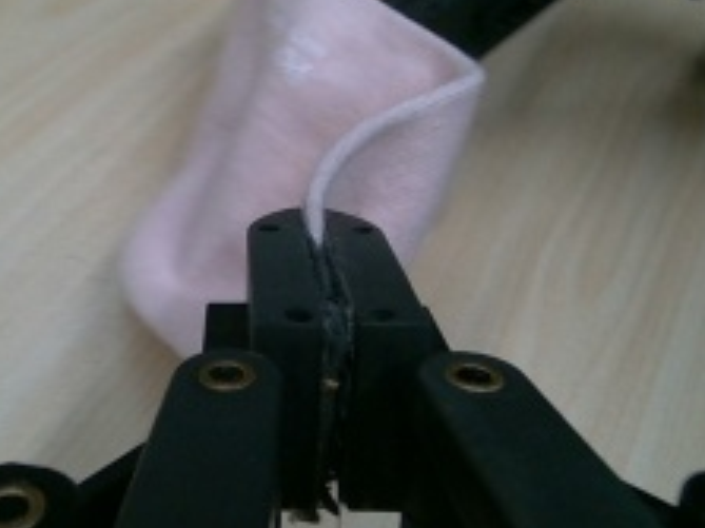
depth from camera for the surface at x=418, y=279 Approximately 19 centimeters
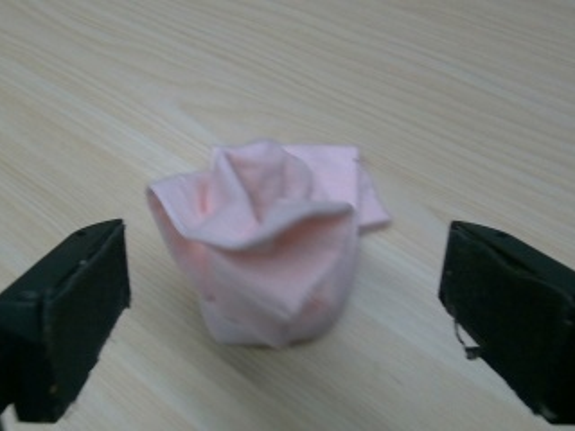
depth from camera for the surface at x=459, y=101 Approximately 25 centimeters
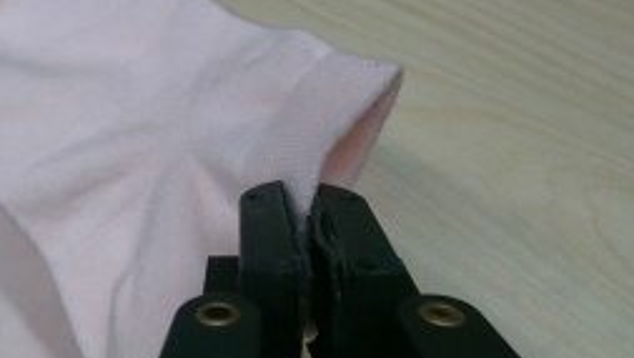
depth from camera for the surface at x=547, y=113 Approximately 21 centimeters
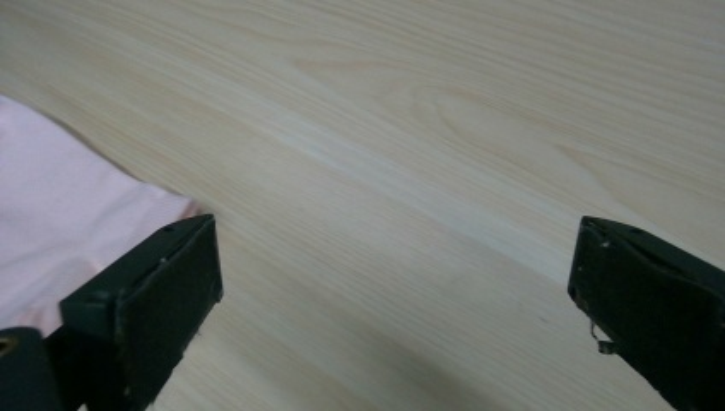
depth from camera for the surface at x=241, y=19 Approximately 25 centimeters
